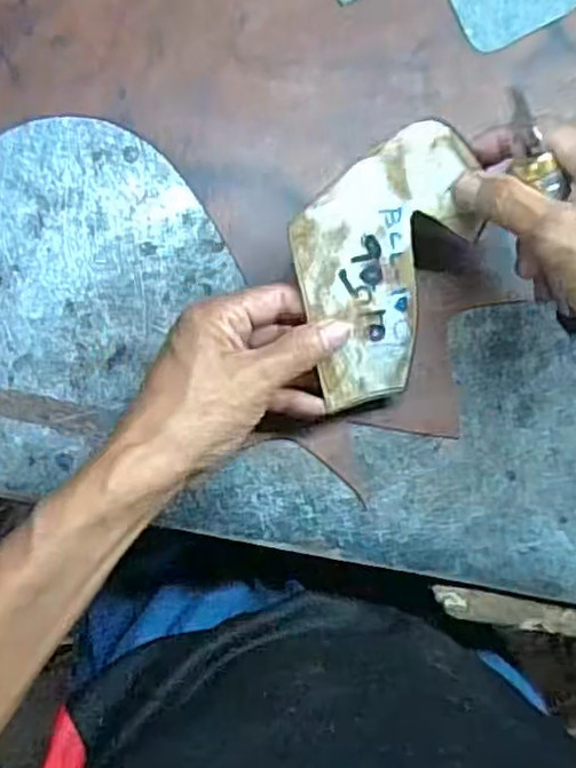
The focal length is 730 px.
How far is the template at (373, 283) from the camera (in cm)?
38.8
